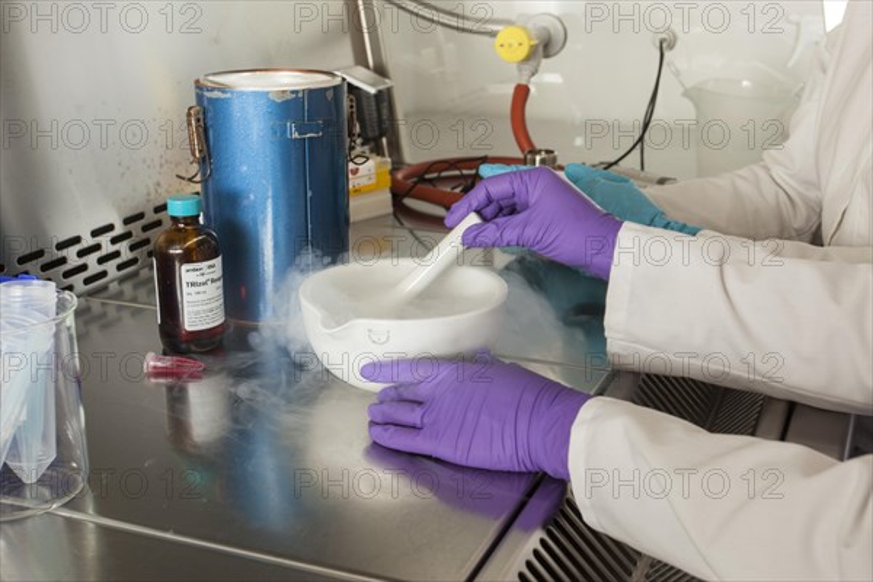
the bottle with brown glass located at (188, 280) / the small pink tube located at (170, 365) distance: 0.08 m.
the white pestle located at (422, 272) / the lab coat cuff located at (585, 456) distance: 0.29 m.
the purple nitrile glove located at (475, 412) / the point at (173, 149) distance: 0.61 m.
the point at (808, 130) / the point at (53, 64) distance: 0.88 m.
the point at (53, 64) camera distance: 1.55 m.
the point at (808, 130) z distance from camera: 1.83 m.
